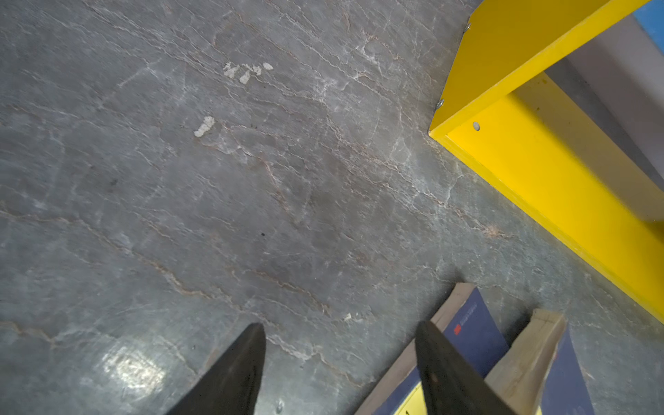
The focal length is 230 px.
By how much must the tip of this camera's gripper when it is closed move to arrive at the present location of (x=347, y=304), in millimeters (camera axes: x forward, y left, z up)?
(77, -9, -18)

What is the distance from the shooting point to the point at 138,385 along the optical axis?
12.4 centimetres

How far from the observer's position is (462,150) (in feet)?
0.765

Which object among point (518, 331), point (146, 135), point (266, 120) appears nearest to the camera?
point (146, 135)

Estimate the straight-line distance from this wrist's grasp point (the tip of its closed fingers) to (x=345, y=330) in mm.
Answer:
81

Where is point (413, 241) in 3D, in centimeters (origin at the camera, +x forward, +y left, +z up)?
(20.3, -6.7, -3.1)

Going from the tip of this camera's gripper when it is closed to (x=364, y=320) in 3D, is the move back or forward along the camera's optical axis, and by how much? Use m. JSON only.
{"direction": "forward", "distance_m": 0.079}

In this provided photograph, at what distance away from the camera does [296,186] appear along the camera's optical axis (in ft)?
0.578

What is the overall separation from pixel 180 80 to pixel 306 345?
0.191 metres

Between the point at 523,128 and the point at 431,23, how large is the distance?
0.520 feet

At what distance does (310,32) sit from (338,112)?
0.246ft

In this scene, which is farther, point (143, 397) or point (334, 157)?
point (334, 157)

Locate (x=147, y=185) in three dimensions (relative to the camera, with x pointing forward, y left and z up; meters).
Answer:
(0.143, 0.116, 0.011)

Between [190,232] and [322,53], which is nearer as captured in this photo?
[190,232]

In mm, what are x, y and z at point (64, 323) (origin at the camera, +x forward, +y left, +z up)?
(119, 139, -57)

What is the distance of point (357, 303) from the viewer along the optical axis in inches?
6.85

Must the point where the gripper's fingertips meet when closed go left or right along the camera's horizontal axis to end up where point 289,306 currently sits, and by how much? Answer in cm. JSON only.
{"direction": "left", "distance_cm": 3.1}

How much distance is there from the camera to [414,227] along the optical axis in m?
0.207

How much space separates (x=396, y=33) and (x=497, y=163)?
168mm

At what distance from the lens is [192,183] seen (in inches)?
5.99

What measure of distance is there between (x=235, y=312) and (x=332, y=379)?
78 mm

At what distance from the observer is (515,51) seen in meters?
0.169

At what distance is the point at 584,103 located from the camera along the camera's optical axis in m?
0.373

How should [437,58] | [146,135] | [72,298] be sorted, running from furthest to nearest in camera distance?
[437,58], [146,135], [72,298]

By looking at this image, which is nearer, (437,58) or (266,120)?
(266,120)

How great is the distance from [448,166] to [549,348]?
165 millimetres

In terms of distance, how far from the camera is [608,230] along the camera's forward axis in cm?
29.6
